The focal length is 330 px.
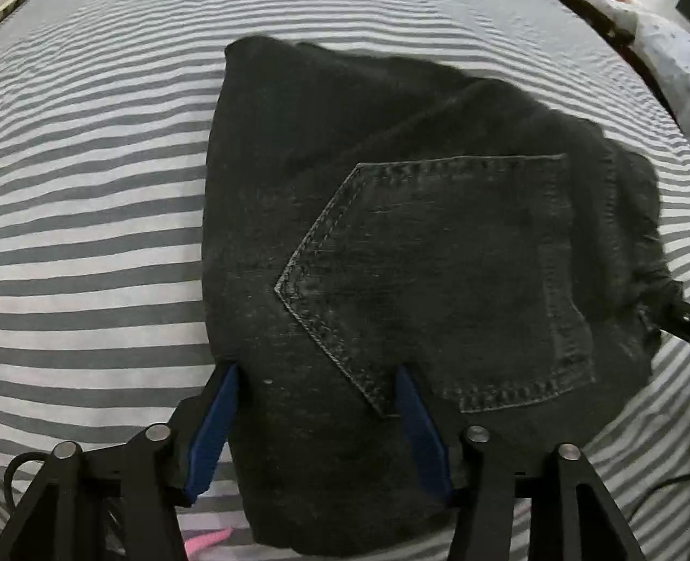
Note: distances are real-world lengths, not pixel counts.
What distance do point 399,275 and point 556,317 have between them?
0.258 ft

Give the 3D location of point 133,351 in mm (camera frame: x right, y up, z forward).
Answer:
(-79, -27, 105)

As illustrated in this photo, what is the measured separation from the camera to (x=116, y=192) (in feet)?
0.409

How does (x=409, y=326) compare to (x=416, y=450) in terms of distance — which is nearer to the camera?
(x=416, y=450)

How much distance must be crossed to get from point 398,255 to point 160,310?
0.305ft

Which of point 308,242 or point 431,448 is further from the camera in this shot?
point 308,242

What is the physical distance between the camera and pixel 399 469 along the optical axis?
0.105 m

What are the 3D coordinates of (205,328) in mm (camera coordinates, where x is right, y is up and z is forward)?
(-51, -18, 115)

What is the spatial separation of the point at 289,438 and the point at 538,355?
0.106 m

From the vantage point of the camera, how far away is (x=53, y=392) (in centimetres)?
9.1

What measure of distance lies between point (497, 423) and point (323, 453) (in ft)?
0.232

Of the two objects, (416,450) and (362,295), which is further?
(362,295)

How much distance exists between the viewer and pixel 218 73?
16.3 centimetres

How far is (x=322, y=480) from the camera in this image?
10.2cm

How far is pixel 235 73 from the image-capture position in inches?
5.39

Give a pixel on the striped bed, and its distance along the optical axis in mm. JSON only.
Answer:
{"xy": [44, 240], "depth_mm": 110}

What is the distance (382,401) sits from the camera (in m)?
0.110

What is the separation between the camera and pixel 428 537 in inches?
4.15
